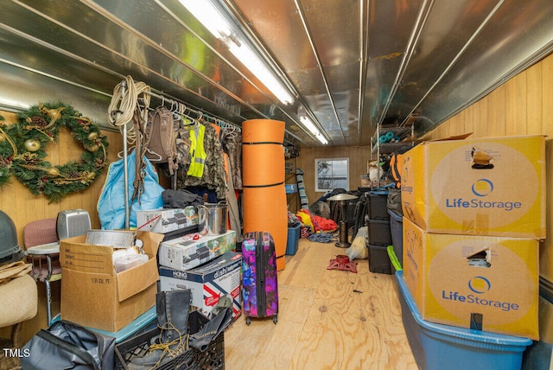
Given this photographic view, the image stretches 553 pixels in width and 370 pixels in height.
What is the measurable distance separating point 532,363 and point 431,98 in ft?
8.11

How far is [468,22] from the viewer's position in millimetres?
1367

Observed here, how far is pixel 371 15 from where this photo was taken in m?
1.34

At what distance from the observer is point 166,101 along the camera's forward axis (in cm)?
239

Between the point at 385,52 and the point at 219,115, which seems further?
the point at 219,115

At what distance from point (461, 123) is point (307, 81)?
5.63ft

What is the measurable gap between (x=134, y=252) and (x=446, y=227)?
1.92 meters

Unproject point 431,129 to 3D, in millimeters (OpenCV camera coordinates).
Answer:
(2287, -822, 3332)

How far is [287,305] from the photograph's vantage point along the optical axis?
6.79ft

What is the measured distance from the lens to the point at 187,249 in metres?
1.70

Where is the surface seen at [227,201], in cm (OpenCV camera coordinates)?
(-62, 21, 287)

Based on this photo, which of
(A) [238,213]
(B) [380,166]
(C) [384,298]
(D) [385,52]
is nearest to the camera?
(D) [385,52]

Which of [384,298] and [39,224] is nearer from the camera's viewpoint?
[39,224]

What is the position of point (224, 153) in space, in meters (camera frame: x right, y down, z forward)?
(-0.67, -0.40, 2.88)

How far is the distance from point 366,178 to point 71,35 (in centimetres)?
484

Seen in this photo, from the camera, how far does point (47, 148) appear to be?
1859 mm

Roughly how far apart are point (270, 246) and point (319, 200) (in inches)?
182

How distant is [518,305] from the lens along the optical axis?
3.62 ft

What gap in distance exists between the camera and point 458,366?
45.8 inches

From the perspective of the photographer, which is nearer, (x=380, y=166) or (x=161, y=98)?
(x=161, y=98)

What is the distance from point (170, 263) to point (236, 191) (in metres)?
1.57

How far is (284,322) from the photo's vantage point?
5.98 ft

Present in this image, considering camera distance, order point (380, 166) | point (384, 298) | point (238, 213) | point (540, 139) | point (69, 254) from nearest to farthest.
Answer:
point (540, 139) → point (69, 254) → point (384, 298) → point (238, 213) → point (380, 166)
